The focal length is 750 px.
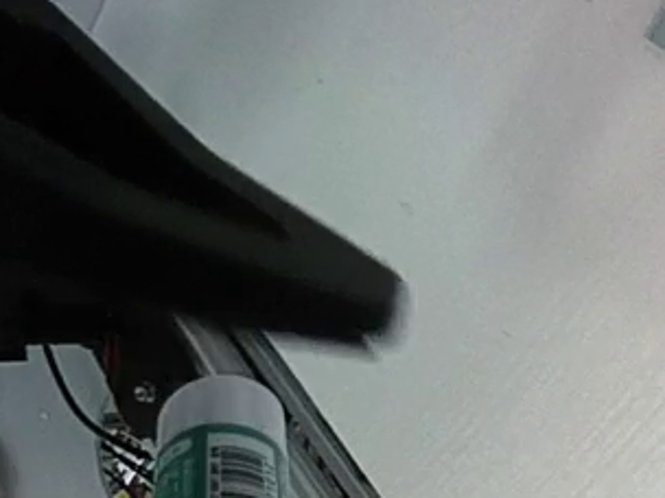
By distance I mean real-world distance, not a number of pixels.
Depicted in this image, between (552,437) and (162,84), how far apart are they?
1.110ft

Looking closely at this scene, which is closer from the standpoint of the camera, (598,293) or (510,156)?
(598,293)

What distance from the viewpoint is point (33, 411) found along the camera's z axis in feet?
1.900

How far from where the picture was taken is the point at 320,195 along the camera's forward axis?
1.255ft

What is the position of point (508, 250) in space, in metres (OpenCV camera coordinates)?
(0.073, 0.001, 0.308)

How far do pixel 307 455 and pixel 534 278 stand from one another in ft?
0.530

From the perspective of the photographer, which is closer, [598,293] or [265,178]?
[598,293]

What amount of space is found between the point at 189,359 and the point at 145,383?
0.046m

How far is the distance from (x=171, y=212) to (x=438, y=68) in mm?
282

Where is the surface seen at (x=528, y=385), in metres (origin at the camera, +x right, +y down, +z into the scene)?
(0.081, 0.056, 0.300)

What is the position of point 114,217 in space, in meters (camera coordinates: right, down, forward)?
(-0.020, -0.003, 0.068)

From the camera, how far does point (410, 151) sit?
1.127ft

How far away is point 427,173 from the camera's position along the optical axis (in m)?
0.338

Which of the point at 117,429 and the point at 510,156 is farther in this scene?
the point at 117,429

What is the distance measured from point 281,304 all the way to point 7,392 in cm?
62.4

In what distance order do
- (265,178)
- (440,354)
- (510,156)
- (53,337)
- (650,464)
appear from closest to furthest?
1. (650,464)
2. (510,156)
3. (440,354)
4. (265,178)
5. (53,337)

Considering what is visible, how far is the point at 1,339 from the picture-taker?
40.9cm

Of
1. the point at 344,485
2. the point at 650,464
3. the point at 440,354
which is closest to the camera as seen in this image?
the point at 650,464

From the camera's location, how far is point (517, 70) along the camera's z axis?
305 mm

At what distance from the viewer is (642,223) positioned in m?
0.267

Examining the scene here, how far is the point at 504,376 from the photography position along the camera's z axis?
30.7cm

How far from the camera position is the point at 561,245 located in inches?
11.47

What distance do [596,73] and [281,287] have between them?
24.4 centimetres
